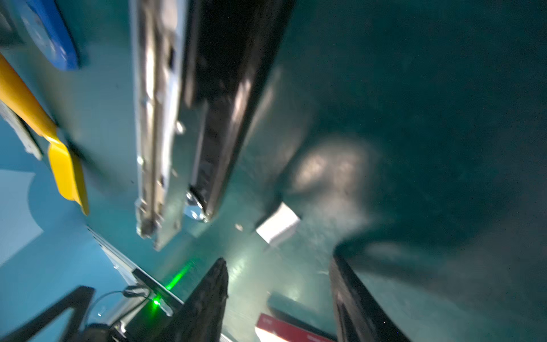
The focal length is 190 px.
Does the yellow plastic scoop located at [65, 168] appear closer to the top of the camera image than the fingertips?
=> Yes
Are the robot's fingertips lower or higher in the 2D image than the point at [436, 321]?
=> Higher
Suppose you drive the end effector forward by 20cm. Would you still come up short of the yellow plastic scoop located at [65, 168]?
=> No
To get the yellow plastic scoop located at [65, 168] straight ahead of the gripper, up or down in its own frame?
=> Down
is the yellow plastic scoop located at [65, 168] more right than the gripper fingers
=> No
